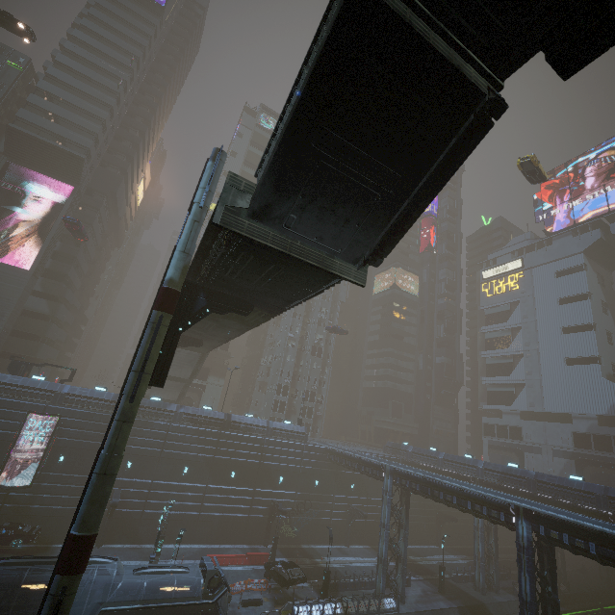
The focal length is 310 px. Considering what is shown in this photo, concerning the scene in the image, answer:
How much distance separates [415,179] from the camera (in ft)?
30.0

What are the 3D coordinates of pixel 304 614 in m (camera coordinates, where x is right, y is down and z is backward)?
(-0.23, 24.95, -25.07)

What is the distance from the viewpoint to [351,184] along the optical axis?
9.05m

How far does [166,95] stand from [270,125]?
23285mm

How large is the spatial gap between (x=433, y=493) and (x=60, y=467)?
36344mm

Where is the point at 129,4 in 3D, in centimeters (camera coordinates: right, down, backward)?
(-3170, -5399, -5481)

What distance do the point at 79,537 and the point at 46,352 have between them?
47509 millimetres

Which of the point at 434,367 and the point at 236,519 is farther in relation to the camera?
the point at 434,367

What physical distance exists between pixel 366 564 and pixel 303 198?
4547cm

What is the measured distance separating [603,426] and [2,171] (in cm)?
10052

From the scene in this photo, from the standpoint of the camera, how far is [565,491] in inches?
1238

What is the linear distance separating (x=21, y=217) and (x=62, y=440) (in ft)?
165

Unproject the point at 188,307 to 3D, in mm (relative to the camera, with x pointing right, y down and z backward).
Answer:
(-5503, -1, -14212)

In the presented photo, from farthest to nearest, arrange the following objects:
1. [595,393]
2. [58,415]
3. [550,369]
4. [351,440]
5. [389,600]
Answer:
[351,440], [550,369], [595,393], [58,415], [389,600]

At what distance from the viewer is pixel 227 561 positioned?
31446 mm

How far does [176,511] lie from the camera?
34467 mm

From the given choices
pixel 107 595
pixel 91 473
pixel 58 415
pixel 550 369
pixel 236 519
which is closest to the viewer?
pixel 91 473

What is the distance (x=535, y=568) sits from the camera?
67.8ft

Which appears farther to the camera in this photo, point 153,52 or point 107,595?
point 153,52

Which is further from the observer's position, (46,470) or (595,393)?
(595,393)

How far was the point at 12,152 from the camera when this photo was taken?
4353cm

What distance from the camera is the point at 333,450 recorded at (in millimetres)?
42621

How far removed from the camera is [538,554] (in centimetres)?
2230
